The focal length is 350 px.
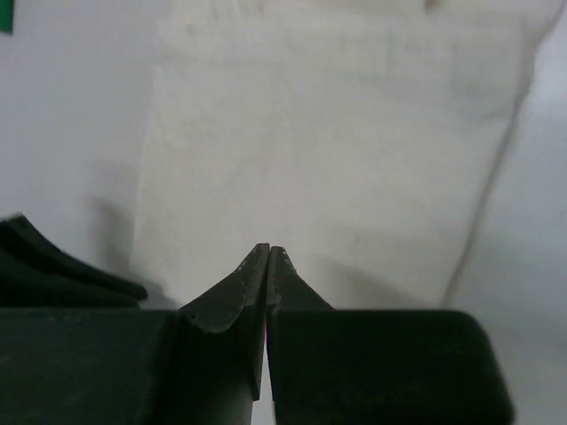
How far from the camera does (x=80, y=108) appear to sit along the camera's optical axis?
376mm

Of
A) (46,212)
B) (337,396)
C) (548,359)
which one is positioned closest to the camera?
(337,396)

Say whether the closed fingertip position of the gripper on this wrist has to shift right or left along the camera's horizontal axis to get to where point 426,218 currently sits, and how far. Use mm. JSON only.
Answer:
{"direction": "right", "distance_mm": 87}

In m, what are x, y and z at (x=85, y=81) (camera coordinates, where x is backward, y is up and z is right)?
(-0.368, 0.147, -0.212)

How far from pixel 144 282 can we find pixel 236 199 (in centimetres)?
14.3

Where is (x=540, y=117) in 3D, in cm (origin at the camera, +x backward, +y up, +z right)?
(-16.6, 4.9, 12.5)

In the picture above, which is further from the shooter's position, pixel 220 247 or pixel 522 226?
pixel 220 247

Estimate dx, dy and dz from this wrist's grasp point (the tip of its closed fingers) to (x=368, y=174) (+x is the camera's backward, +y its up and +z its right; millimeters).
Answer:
(-62, 43, 58)

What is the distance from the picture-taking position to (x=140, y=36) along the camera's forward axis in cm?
31.7

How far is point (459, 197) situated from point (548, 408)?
0.376ft

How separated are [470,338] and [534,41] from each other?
0.193 m

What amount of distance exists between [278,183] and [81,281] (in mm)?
197

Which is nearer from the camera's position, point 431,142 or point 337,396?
point 337,396

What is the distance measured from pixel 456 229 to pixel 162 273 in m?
0.249

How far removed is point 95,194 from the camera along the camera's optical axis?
37.1 centimetres

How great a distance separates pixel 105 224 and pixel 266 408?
244 mm

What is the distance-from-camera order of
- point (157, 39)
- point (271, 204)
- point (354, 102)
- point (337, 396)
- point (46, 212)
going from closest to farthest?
point (337, 396) < point (354, 102) < point (271, 204) < point (157, 39) < point (46, 212)

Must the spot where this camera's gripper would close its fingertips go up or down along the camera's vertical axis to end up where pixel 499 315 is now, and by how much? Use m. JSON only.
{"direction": "down", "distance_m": 0.035}

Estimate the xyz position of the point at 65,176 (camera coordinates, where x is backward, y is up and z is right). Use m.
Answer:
(-0.402, 0.048, -0.256)

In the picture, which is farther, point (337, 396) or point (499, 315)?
point (499, 315)

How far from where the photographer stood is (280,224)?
0.248 meters

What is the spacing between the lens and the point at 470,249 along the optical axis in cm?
18.6

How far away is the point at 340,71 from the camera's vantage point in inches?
8.56

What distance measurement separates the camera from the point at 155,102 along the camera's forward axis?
1.020ft

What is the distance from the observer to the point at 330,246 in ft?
0.749

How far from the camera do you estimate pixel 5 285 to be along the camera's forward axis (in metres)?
0.260

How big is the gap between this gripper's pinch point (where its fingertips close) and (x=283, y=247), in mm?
98
